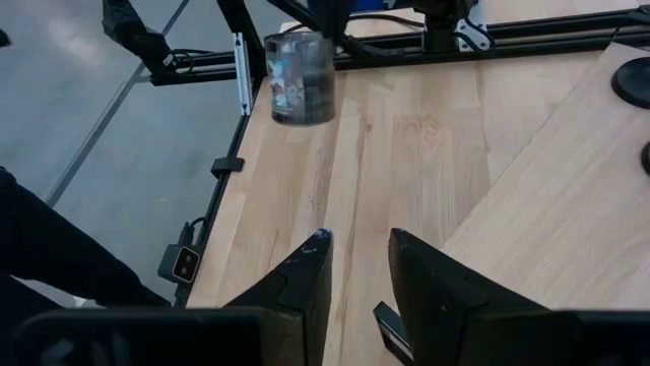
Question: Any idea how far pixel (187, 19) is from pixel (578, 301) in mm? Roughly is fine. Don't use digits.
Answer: three thousand eight hundred thirty millimetres

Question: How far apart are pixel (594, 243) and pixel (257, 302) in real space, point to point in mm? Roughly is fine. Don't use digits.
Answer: three hundred twenty-five millimetres

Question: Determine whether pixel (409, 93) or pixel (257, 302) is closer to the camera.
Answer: pixel (257, 302)

